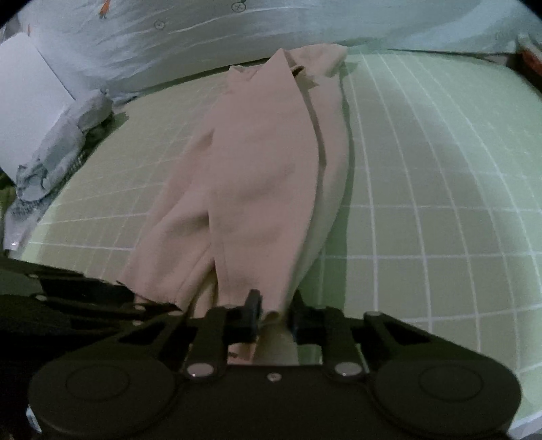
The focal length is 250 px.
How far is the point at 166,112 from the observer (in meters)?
0.41

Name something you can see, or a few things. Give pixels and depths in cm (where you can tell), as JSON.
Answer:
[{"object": "crumpled grey cloth", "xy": [58, 152]}, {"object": "mat", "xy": [423, 203], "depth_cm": 18.4}, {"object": "white sheet", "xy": [27, 102]}]

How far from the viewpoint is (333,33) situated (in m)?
0.36

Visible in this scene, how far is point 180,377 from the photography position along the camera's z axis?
0.05 meters

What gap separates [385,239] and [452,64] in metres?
0.47

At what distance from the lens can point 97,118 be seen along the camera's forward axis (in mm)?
421

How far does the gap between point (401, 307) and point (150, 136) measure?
1.416ft

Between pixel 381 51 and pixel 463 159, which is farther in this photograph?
pixel 381 51

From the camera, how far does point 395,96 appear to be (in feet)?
0.92

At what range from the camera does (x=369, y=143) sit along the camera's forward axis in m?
0.23

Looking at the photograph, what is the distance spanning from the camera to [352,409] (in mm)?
42

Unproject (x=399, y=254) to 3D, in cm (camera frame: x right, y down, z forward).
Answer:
(8.8, 1.3, 16.7)

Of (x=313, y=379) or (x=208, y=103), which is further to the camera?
(x=208, y=103)

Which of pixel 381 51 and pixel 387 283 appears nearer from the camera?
pixel 387 283

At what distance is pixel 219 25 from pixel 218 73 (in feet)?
0.42

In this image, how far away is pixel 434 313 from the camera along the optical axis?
0.14 m

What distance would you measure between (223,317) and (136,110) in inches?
24.85

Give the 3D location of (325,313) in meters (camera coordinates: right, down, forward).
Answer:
(0.018, 0.030, 0.093)
